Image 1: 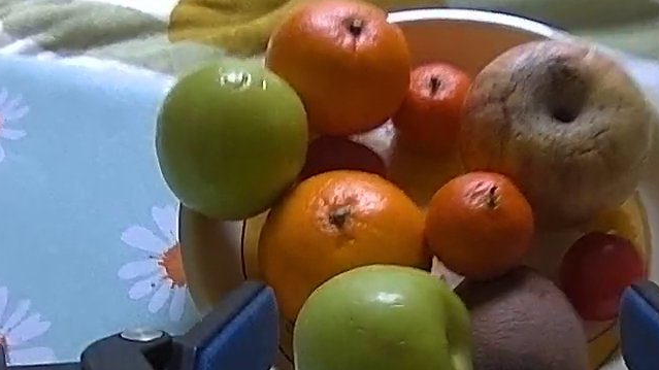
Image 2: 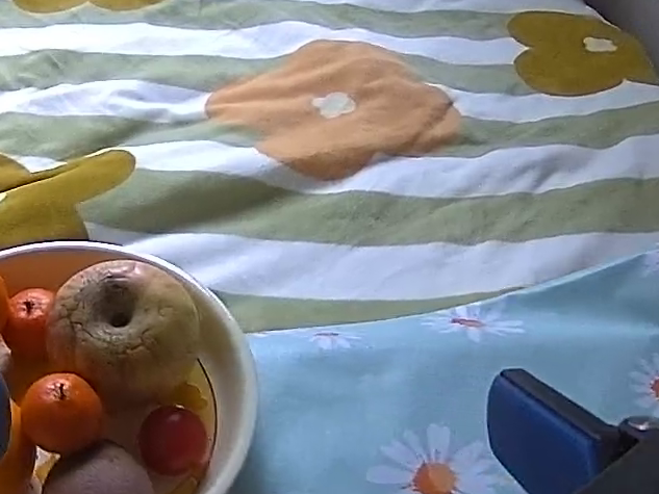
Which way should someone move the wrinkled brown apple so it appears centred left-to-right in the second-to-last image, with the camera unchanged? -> Left.
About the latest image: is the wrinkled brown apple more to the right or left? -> Left.
